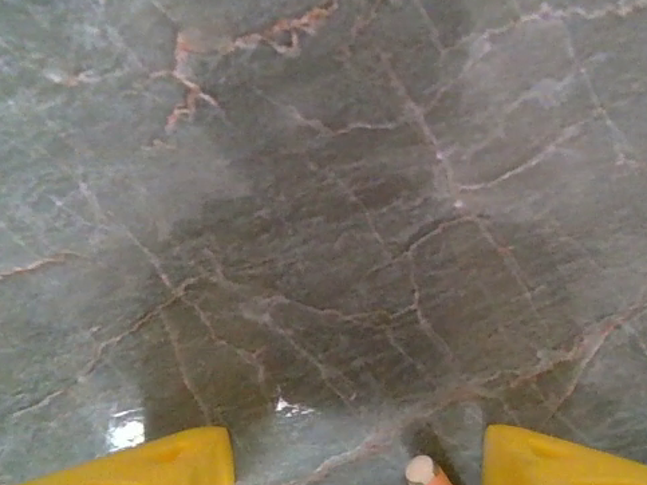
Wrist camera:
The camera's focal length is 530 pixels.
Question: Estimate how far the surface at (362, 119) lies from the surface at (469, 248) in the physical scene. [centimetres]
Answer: 2.5 centimetres

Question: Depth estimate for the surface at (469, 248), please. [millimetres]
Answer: 79 millimetres

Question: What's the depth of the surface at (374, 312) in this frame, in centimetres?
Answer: 8.3 centimetres

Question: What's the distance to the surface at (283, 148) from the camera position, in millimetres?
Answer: 76 millimetres

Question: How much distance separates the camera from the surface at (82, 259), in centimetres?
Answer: 8.3 centimetres

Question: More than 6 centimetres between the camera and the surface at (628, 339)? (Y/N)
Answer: Y

